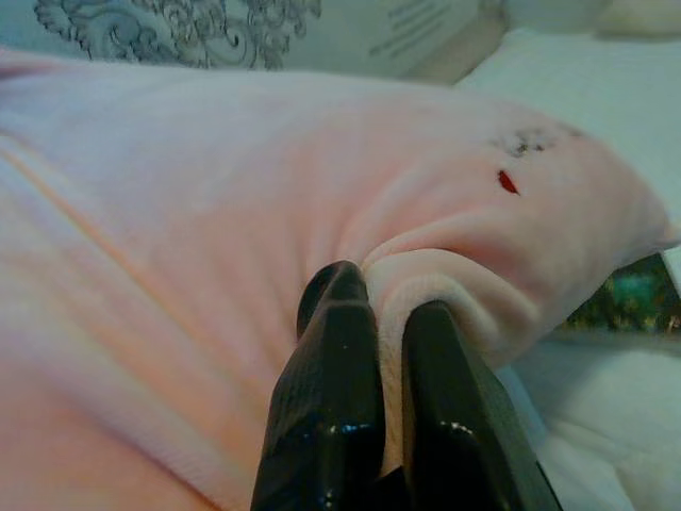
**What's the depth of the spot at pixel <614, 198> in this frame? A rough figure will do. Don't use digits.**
one hundred fifty-seven millimetres

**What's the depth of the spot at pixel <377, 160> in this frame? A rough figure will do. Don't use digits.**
one hundred thirty-six millimetres

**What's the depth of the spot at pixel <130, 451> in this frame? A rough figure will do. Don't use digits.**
eighty-one millimetres

